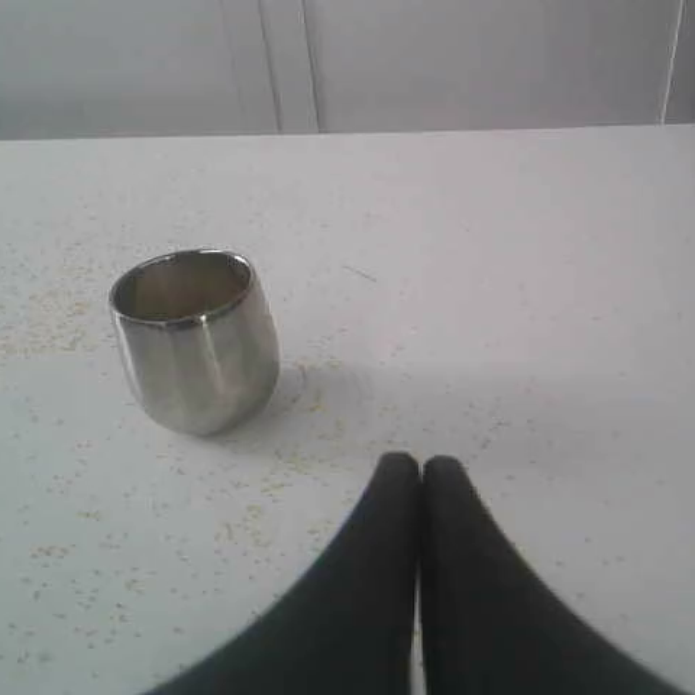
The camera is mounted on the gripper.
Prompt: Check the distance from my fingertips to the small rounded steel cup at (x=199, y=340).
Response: Around 22.9 centimetres, I'd say.

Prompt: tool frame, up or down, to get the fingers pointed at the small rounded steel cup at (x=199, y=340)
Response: Shift down.

